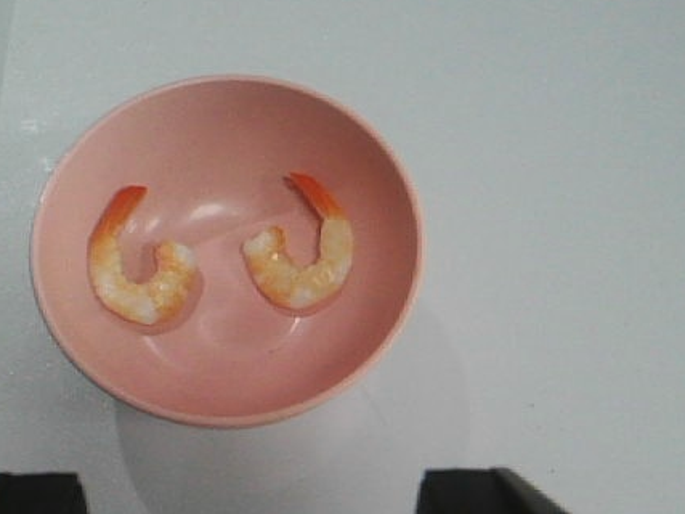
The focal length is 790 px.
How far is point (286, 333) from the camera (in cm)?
31.4
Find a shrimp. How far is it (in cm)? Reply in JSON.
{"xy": [151, 302], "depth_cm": 31.0}
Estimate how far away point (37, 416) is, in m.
0.312
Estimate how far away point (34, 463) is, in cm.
30.4
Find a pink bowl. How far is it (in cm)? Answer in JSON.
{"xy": [212, 143], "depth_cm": 31.5}
